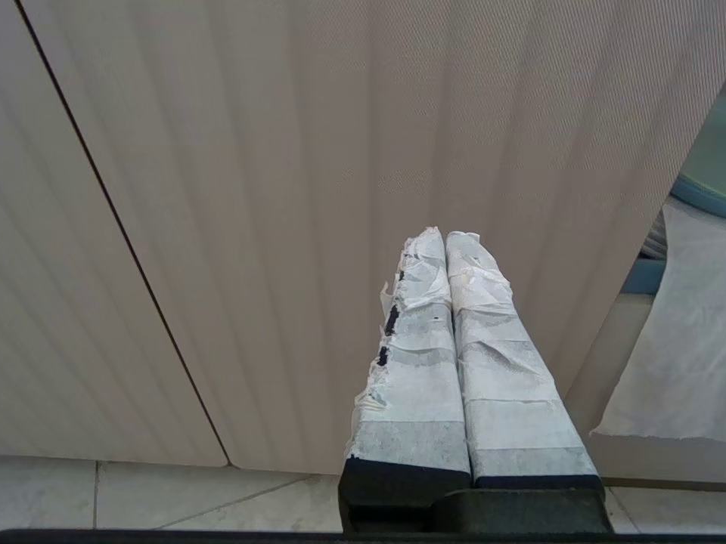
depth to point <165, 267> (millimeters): 433
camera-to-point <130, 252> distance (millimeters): 426
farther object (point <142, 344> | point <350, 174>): point <142, 344>
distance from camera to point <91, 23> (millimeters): 299
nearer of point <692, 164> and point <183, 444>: point <692, 164>
